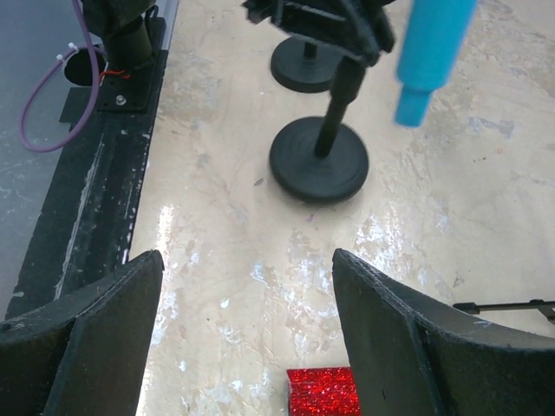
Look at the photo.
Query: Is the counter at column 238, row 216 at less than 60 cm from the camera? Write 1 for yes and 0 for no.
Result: 1
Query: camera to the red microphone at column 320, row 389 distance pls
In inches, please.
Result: 12.2
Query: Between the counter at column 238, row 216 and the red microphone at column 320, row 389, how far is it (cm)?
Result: 19.9
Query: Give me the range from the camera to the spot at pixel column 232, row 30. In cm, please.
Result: 59.0
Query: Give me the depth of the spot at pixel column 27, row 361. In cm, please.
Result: 5.8
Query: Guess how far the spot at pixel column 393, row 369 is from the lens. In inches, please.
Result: 3.5
